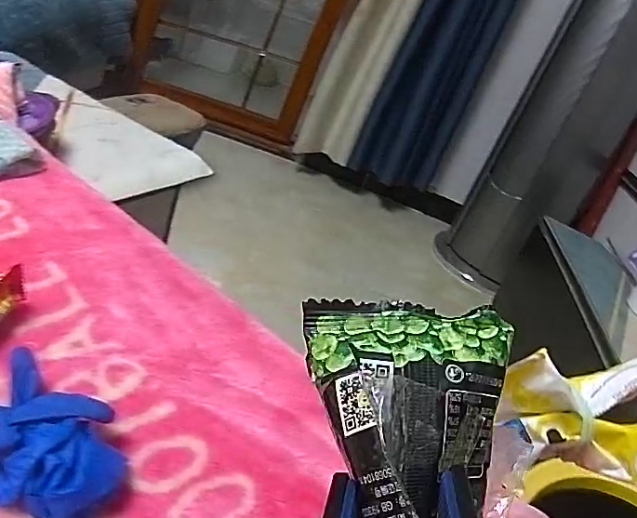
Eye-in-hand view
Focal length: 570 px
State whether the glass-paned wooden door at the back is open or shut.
shut
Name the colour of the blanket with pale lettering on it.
The blanket is bright pink.
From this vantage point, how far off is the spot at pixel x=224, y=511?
230 millimetres.
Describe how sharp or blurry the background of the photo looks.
slightly soft and blurry
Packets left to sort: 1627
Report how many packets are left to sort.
1627 packets
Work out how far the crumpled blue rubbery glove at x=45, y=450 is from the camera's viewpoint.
195 millimetres.
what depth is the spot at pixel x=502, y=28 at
1860 millimetres.
